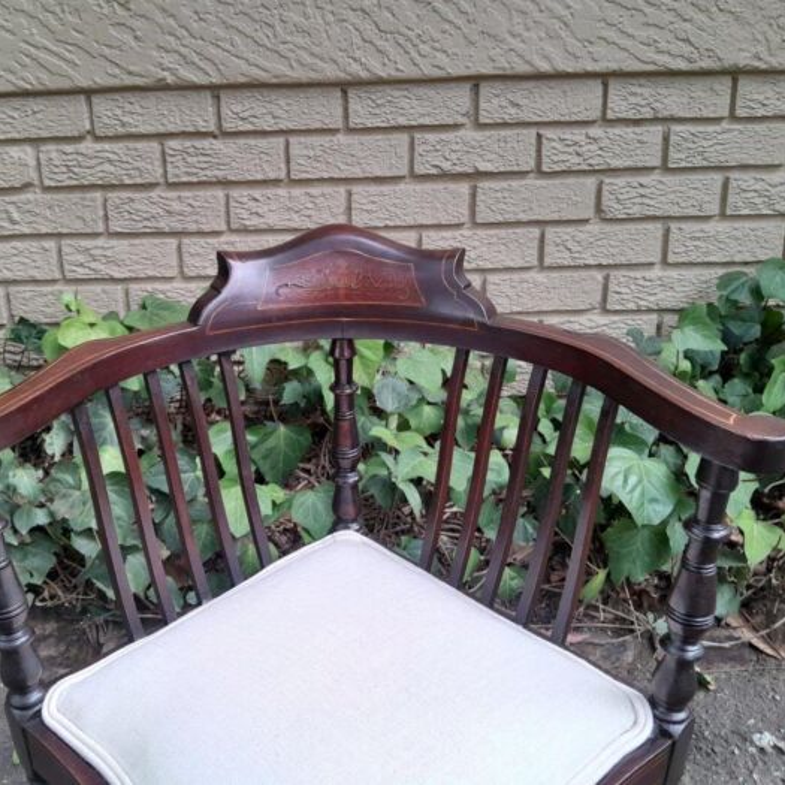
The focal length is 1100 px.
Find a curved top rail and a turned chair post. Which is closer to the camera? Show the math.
Curved top rail: at (350, 316), depth ≈ 104.7 cm
Turned chair post: at (693, 610), depth ≈ 82.2 cm
Compare the depths: 82.2 < 104.7
Closer: turned chair post
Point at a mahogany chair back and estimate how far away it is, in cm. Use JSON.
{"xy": [352, 308], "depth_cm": 104.5}
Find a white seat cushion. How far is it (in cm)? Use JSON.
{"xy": [344, 690], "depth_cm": 83.5}
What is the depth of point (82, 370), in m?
0.900
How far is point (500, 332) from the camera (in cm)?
98.4
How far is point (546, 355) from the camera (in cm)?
94.8
